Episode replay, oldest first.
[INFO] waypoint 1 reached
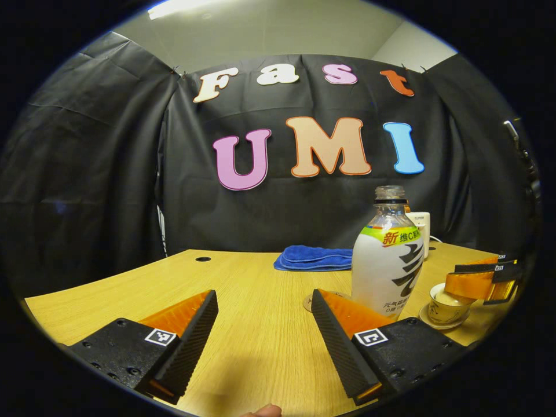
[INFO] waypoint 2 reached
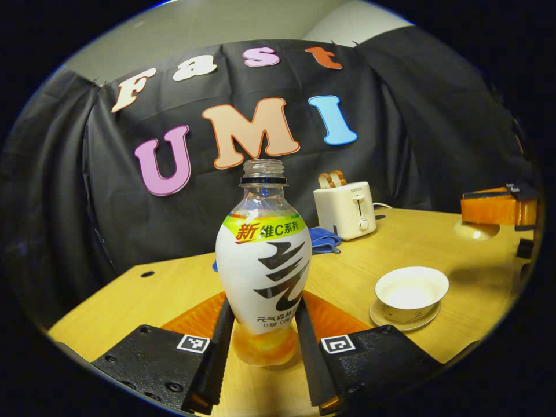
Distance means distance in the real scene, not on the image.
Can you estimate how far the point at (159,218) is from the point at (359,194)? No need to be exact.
0.71 m
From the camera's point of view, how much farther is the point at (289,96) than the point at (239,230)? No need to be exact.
Just about 0.63 m.
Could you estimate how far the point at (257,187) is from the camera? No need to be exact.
The camera is 0.10 m from the point at (257,187).
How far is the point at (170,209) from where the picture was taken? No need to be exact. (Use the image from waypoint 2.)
It's 0.65 m away.
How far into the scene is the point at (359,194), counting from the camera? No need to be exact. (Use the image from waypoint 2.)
Close to 0.46 m.
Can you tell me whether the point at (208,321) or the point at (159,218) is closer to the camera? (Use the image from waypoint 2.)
Pretty sure it's the point at (208,321).
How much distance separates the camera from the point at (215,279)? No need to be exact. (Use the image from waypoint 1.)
0.40 m.
